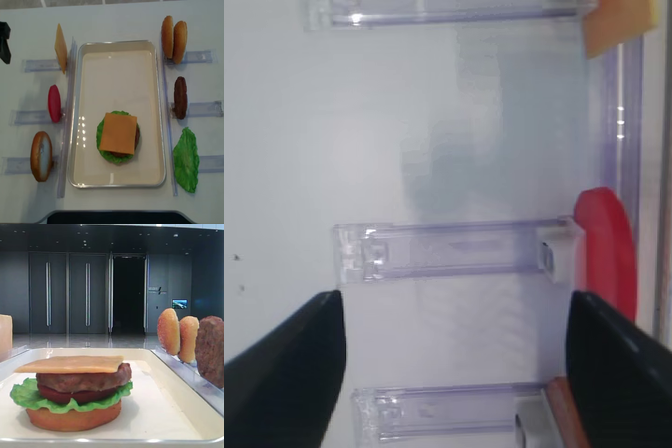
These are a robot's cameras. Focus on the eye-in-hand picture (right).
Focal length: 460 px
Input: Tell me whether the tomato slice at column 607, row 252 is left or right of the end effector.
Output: Right
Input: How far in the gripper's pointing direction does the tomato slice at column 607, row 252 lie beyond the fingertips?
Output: Roughly 9.0 cm
